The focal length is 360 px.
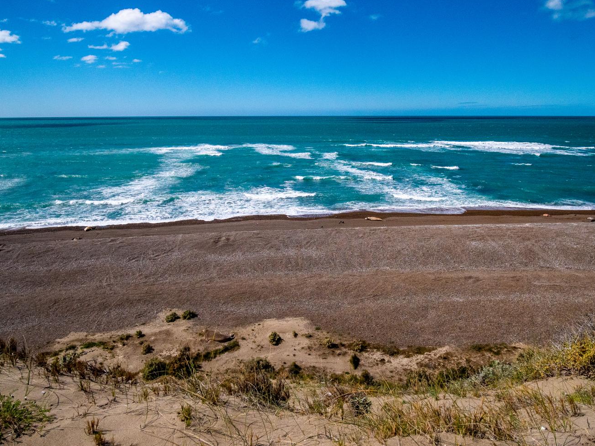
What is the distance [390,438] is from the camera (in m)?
3.74

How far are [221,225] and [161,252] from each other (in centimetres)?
421

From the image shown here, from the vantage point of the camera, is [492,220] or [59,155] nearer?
[492,220]

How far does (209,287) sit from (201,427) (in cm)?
726

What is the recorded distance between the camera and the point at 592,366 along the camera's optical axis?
16.0ft

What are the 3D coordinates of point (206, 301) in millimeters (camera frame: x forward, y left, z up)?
(10392, 2514, -2196)

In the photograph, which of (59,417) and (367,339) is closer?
(59,417)

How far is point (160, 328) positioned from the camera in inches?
362

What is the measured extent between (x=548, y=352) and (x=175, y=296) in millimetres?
9133

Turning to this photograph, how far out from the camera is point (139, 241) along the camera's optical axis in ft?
48.3

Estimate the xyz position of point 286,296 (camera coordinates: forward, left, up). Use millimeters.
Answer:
(10500, 272, -2110)

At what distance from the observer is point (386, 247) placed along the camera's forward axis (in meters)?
13.5

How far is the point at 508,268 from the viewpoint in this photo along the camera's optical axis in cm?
1150

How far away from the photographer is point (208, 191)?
24896mm

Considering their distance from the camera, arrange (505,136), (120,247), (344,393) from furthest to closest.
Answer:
(505,136) → (120,247) → (344,393)

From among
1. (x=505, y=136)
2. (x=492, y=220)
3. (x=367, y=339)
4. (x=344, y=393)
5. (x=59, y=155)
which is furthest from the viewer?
(x=505, y=136)

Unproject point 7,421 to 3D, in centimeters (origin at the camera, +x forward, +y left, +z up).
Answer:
(399, 298, -204)

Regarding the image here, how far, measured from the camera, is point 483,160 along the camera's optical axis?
121 ft

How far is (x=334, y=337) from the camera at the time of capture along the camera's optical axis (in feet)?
27.8

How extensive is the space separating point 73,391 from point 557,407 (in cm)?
589

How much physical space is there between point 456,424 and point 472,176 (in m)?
28.5

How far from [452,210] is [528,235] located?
5.89 m

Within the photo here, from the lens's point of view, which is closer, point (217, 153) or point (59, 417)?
point (59, 417)
